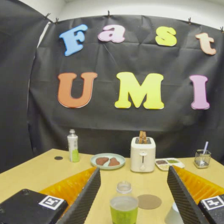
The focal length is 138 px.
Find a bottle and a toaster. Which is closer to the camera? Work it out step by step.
Bottle: at (124, 210), depth ≈ 20.5 cm
Toaster: at (143, 154), depth ≈ 62.8 cm
Comparison: 20.5 < 62.8
Closer: bottle
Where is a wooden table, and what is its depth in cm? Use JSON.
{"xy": [26, 176], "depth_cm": 39.8}
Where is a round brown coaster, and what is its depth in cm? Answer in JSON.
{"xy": [149, 202], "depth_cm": 37.1}
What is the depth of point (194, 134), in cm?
92.7
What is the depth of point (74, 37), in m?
0.948
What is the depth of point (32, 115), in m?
0.903
